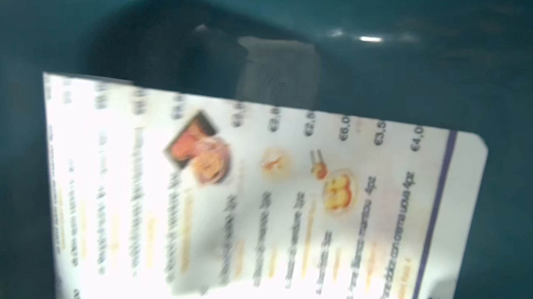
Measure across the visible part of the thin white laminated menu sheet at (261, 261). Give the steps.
Actual span: about 14.8 cm
Endpoints: (53, 232), (454, 289)
Span in the image = sqrt((454 - 53)^2 + (289 - 232)^2) = 405 px
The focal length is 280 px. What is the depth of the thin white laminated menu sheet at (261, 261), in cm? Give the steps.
Distance = focal length * actual span / span in the image = 280 * 14.8 / 405 = 10.2 cm
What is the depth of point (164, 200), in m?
0.096
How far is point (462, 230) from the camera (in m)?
0.088
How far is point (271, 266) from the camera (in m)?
0.098
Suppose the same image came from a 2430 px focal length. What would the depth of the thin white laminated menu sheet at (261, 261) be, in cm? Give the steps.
Distance = focal length * actual span / span in the image = 2430 * 14.8 / 405 = 88.8 cm
